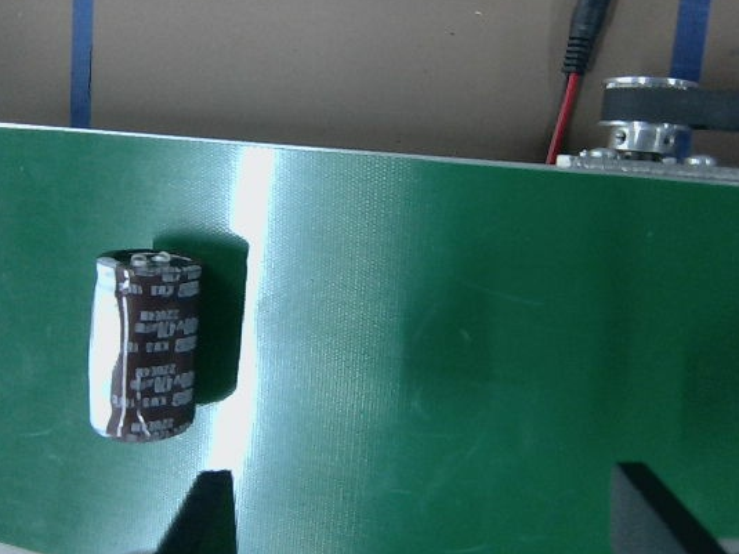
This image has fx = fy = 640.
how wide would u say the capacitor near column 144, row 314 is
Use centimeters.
Roughly 3.0 centimeters
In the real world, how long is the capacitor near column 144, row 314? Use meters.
Roughly 0.057 meters
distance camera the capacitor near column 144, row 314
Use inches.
Roughly 7.2 inches
